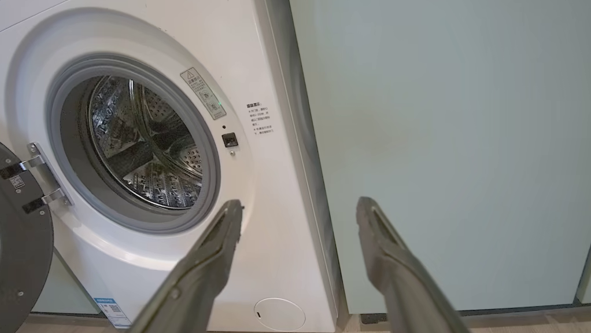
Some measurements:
distance from camera to the spot at [310, 211]? Measure in centimetres. Answer in a sentence.
Answer: The spot at [310, 211] sits about 47.8 centimeters away.
What distance is there between the spot at [158, 242] and the spot at [486, 128]? Measure in centimetres. Tell me briefly.
Answer: Close to 62.0 centimeters.
More than 20 centimeters between the camera and the spot at [13, 141]? (yes/no)
Answer: Yes
does the spot at [500, 120] exceed 16 centimeters in distance from the camera
(yes/no)
Answer: Yes
I want to know how far the spot at [158, 242] is from the camera. Measure in centimetres. Tell me briefly.
Answer: Approximately 58.7 centimeters.
So how far away from us is the spot at [486, 128] in this picture? Measure in centimetres. Answer in a sentence.
Answer: That's 37.9 centimeters.
